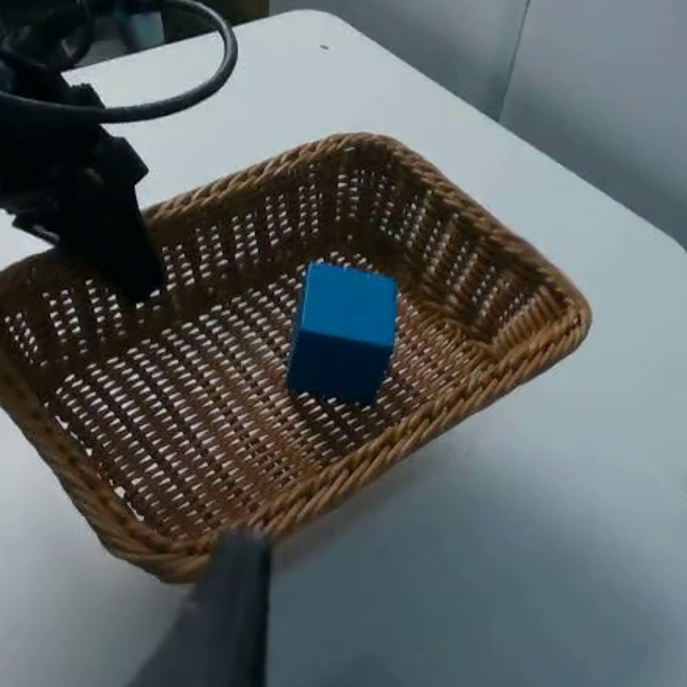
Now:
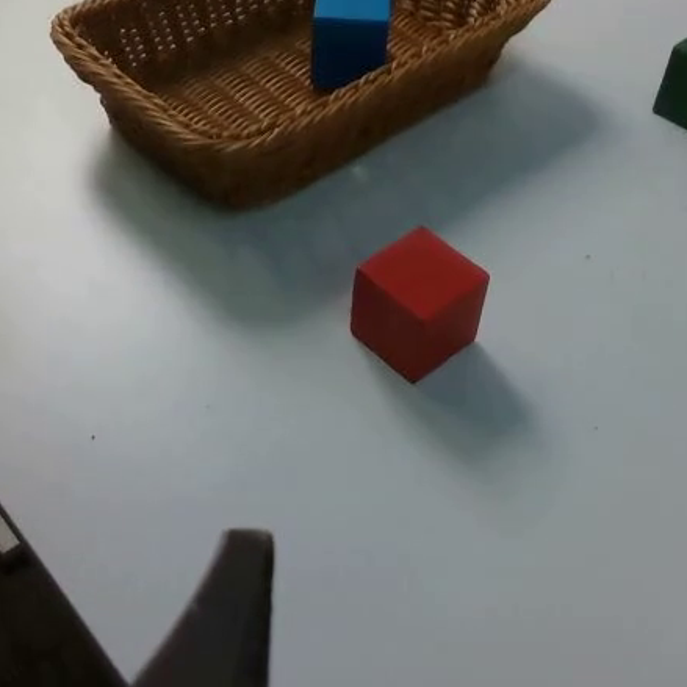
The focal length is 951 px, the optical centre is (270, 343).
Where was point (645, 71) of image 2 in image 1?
[683, 440]
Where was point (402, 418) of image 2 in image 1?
out of view
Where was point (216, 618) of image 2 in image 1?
on the gripper
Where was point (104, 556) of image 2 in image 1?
out of view
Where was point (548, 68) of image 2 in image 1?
[578, 424]
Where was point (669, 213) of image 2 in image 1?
out of view
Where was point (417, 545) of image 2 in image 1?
out of view
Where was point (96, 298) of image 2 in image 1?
out of view
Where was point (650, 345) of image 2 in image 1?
out of view
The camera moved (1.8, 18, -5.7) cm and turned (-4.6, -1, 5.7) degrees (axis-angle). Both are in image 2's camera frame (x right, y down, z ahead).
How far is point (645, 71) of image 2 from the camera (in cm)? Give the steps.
Same point in image 1: (683, 440)
Lens distortion: small
With the camera's turn undone = (683, 440) rotated by (4.6, 1, -5.7) degrees = (705, 321)
Shift in y = 321 − 71 = 250 px
Pixels from centre = 321 − 343 = -22 px
Depth = (focal length × move down − pixels from centre × move ahead) / shift = (951 × 18 − (-22) × (-5.7)) / 250 = (17118 − 125.4) / 250 = 16992.6 / 250 = 68.0 cm
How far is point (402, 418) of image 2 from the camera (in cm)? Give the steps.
Same point in image 1: out of view, so can't triangulate
Estimated depth ≈ 47.9 cm
